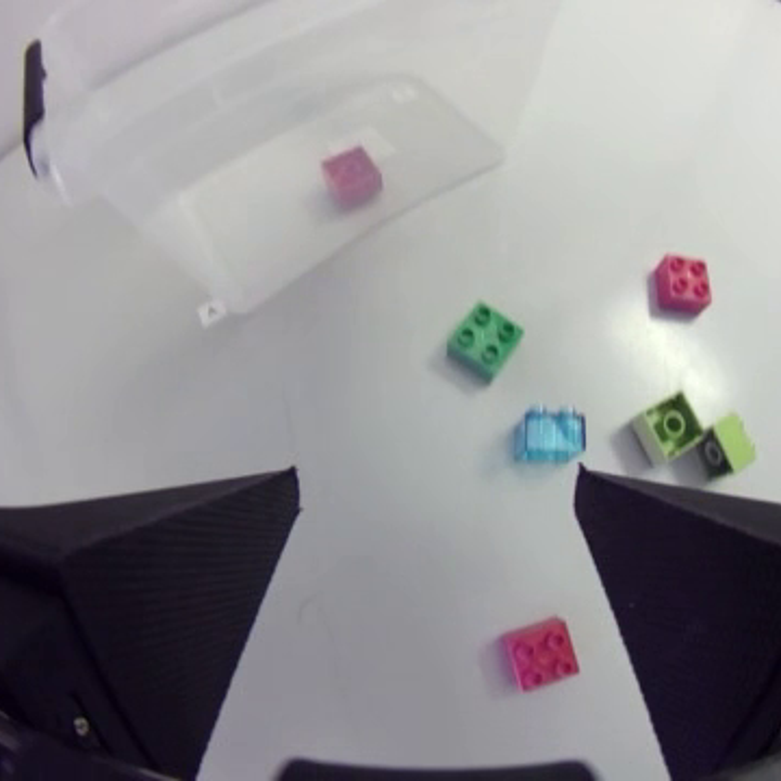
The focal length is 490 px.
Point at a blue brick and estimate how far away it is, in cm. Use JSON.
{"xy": [552, 434], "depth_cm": 23.9}
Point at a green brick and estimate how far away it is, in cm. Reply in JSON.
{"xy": [489, 337], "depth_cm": 27.0}
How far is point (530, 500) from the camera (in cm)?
25.6
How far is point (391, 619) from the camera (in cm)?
23.3
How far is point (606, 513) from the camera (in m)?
0.090
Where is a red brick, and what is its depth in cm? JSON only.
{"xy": [536, 649], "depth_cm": 20.8}
